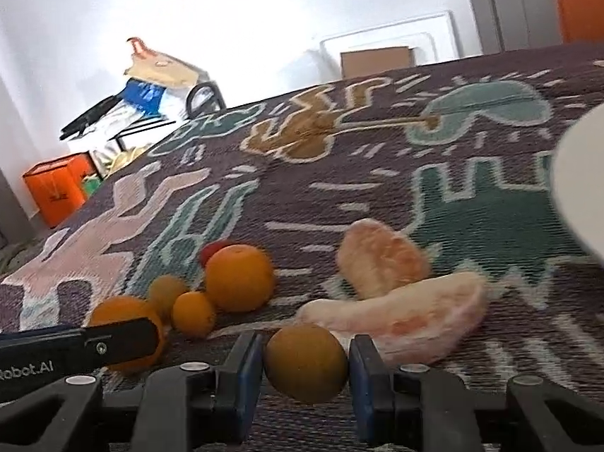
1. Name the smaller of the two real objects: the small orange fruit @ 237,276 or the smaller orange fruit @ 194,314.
The smaller orange fruit.
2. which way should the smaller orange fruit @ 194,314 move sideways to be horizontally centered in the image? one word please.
Right.
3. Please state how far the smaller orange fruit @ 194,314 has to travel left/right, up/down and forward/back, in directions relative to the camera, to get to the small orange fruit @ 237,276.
Right 0.9 in, up 0.8 in, forward 0.1 in.
